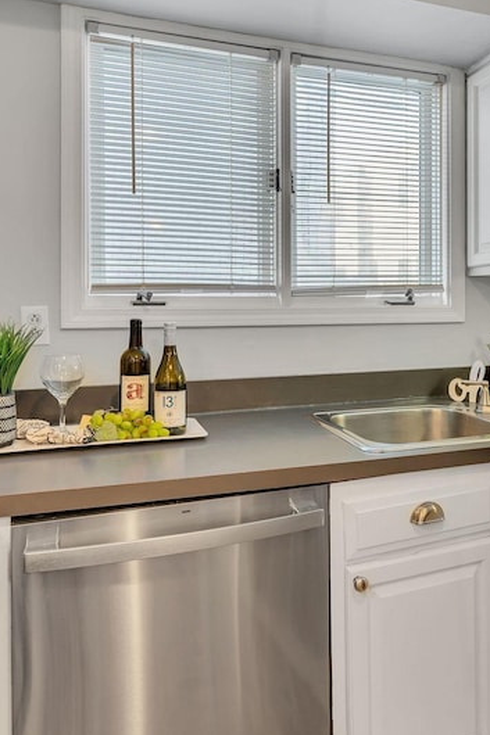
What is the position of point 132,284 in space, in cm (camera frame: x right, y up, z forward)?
(-34, 26, 194)

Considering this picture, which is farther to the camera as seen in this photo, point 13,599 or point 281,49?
point 281,49

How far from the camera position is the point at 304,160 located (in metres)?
2.04

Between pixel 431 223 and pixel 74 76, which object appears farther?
pixel 431 223

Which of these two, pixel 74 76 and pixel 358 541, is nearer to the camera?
pixel 358 541

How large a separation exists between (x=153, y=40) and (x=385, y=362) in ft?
4.25

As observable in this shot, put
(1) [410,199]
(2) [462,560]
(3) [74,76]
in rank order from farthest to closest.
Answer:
(1) [410,199] → (3) [74,76] → (2) [462,560]

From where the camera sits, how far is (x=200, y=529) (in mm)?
1326

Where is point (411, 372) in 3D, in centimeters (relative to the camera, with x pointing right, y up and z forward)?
(60, -1, 217)

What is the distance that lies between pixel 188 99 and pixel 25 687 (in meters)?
1.60

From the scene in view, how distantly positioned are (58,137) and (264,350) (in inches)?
35.2

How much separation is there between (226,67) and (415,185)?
77 centimetres

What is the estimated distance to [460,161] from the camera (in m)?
2.16

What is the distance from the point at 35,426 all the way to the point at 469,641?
4.05 feet

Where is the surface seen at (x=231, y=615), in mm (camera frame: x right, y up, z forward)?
(-21, -512, 1372)

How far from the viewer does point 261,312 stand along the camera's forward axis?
80.3 inches

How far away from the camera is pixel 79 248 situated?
1.89 m

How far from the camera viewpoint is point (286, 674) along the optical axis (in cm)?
143

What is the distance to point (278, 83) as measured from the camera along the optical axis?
1994mm

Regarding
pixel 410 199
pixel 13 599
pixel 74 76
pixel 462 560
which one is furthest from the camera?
pixel 410 199

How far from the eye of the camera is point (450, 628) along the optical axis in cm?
153

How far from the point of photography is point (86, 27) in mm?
1832

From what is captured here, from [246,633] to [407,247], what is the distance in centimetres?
139
